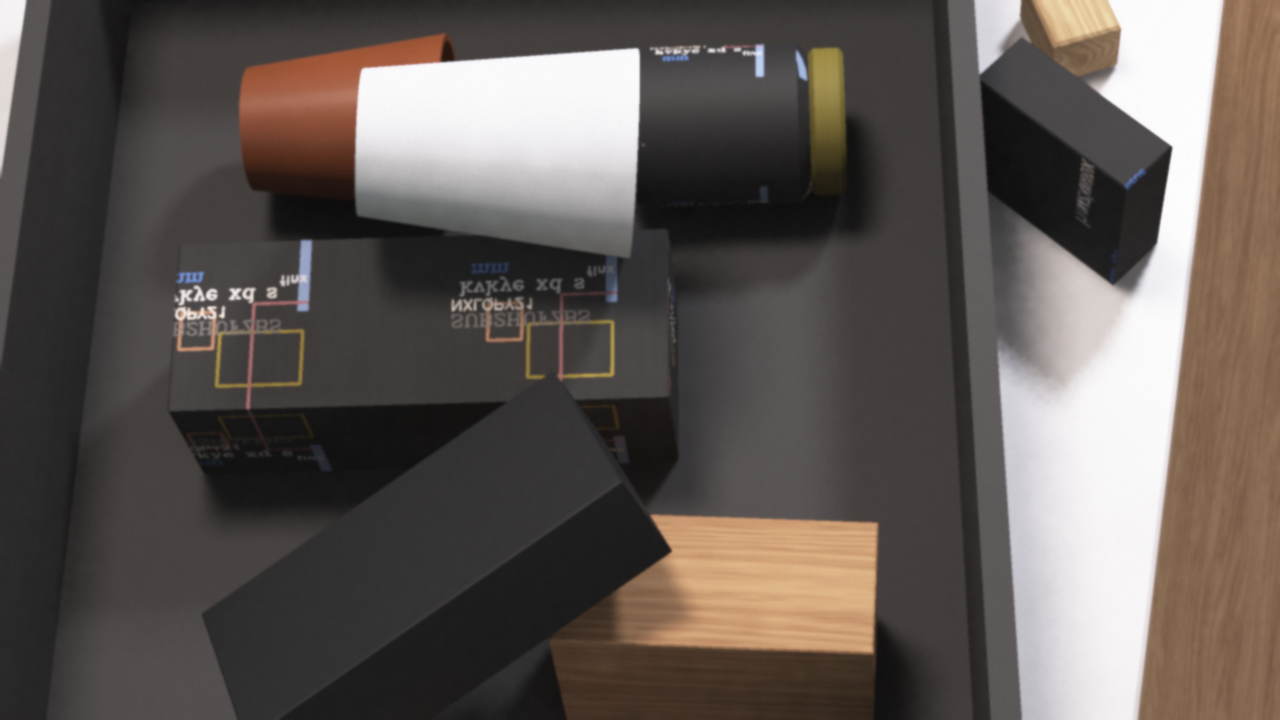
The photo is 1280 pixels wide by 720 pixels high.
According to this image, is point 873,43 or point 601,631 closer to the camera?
point 601,631

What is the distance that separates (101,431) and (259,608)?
18.5cm

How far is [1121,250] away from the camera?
1.218 meters

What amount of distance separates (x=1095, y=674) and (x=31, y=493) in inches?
17.21

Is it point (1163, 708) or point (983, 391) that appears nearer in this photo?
point (983, 391)

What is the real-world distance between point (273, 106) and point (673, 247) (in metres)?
0.186

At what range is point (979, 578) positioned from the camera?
1.062 metres

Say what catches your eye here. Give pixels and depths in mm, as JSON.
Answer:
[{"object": "cup", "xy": [505, 148], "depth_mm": 1111}]

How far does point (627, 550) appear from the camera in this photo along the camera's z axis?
1.044 meters

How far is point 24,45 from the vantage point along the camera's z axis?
1.196 m

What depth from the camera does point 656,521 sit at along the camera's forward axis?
1.098 m

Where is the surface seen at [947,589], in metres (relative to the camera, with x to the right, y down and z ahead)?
(0.126, 0.094, 1.169)

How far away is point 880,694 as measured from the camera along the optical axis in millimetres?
1148

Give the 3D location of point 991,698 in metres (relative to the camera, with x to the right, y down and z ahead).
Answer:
(0.126, 0.121, 1.018)

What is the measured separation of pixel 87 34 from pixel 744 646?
16.90 inches

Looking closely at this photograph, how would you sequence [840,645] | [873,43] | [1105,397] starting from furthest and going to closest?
[873,43], [1105,397], [840,645]

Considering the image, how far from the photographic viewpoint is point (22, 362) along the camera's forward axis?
1148mm

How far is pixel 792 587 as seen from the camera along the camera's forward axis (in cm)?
108.0
